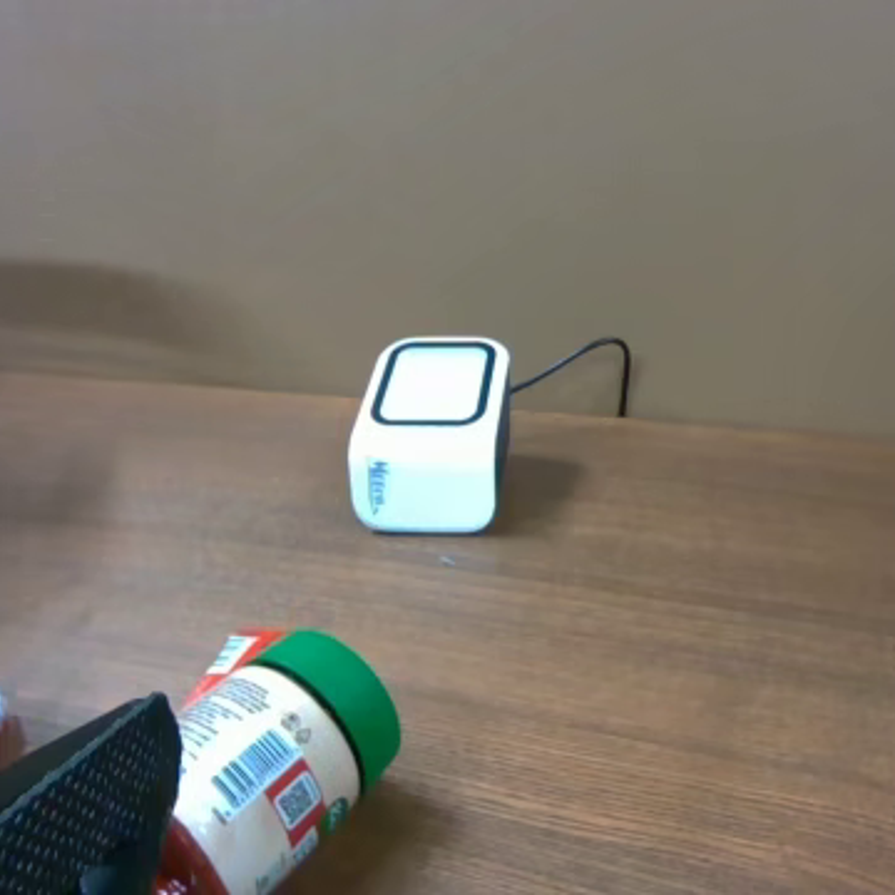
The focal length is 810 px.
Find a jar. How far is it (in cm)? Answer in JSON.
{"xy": [289, 732], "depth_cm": 26.6}
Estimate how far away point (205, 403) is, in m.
0.705
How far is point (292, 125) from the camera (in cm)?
61.9
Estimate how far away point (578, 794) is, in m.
0.316
